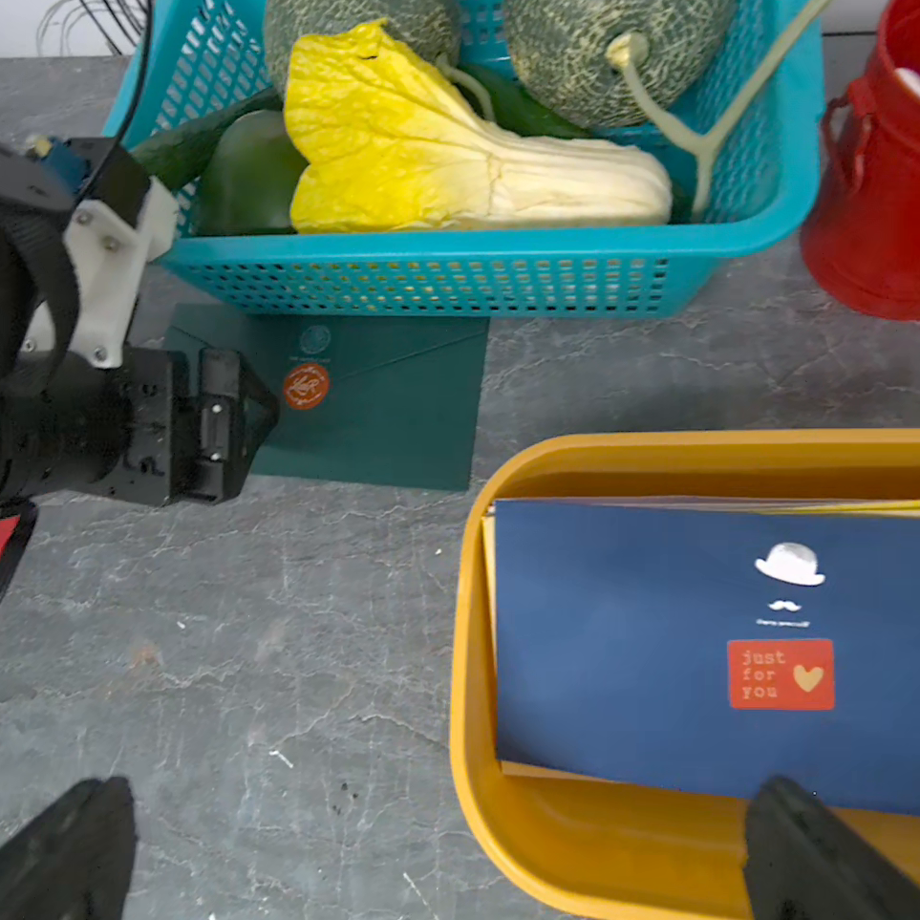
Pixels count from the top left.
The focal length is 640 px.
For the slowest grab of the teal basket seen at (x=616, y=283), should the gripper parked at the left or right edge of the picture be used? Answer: left
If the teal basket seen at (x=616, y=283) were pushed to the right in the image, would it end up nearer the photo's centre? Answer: no
